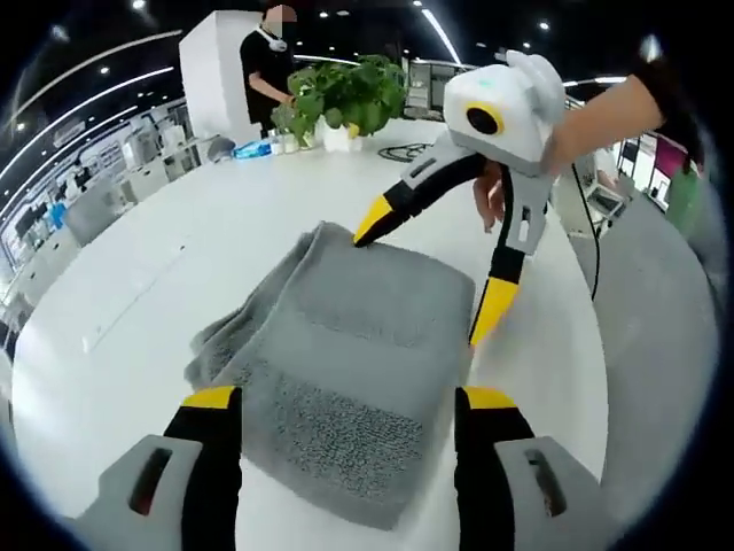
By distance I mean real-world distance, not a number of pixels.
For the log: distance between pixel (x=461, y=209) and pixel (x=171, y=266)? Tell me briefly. 46.7 centimetres or so.
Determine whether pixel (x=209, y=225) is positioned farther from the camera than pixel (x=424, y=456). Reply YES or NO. YES.
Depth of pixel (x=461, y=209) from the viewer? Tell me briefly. Looks like 36.6 centimetres.
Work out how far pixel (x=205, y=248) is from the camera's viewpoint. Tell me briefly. 30.9 centimetres or so.
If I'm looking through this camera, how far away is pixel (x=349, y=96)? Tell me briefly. It's about 49.0 centimetres away.
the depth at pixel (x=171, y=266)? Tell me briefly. 28.4 centimetres from the camera.
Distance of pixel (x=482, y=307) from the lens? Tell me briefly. Its depth is about 15.0 centimetres.
